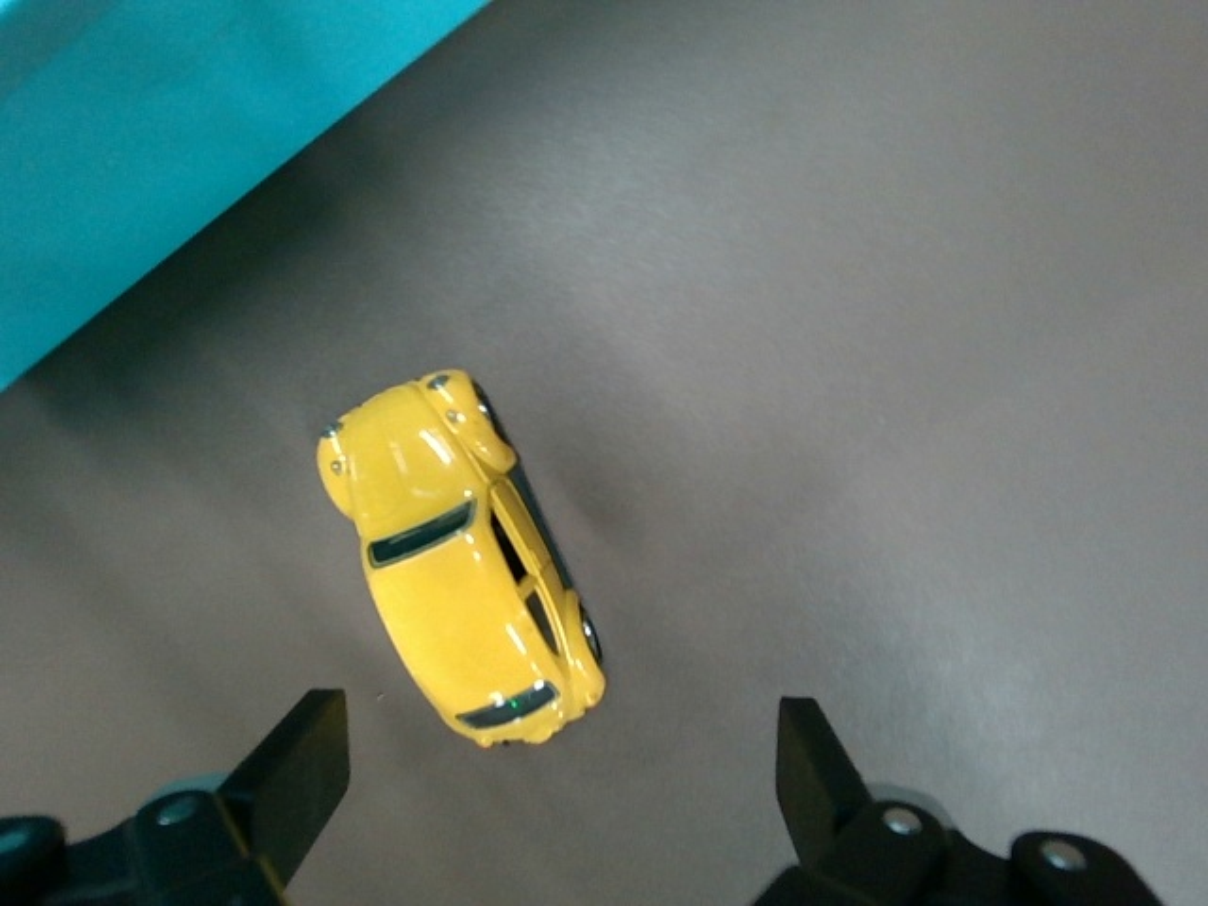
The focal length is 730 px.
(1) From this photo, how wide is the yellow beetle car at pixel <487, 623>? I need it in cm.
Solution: 5.1 cm
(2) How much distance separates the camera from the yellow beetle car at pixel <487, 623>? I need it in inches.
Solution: 7.2 in
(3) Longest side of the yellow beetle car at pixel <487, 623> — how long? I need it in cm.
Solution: 10.5 cm
